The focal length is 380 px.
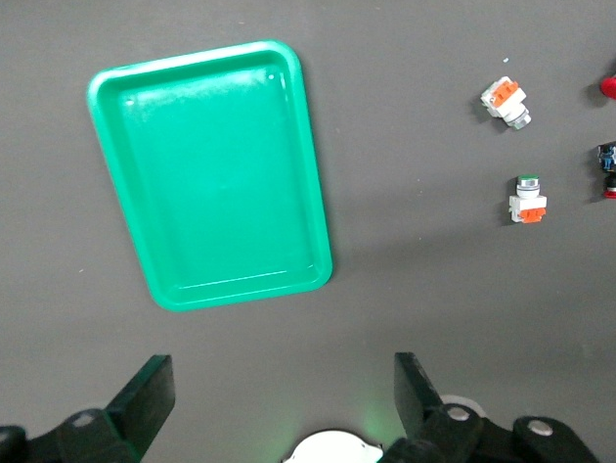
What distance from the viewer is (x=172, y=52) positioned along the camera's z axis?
1.563 ft

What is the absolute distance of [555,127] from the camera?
51.2cm

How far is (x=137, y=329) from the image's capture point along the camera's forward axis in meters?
0.60

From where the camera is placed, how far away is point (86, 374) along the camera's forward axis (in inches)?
24.47

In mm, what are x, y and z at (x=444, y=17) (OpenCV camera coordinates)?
(169, -266, 469)

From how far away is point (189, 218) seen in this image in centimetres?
54.1

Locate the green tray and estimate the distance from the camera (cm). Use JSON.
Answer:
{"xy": [209, 172], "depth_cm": 52.2}

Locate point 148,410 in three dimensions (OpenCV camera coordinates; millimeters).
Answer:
(-54, 61, 128)

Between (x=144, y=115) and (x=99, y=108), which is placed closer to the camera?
(x=99, y=108)

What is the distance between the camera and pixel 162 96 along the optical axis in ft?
1.61

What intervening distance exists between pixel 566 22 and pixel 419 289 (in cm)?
39.8

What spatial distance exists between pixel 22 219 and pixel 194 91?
31.3 centimetres

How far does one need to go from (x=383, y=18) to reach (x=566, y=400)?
69.2cm

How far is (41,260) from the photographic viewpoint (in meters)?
0.56

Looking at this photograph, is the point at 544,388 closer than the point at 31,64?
No

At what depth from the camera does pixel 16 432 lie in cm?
10.1

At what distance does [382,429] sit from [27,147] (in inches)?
27.92
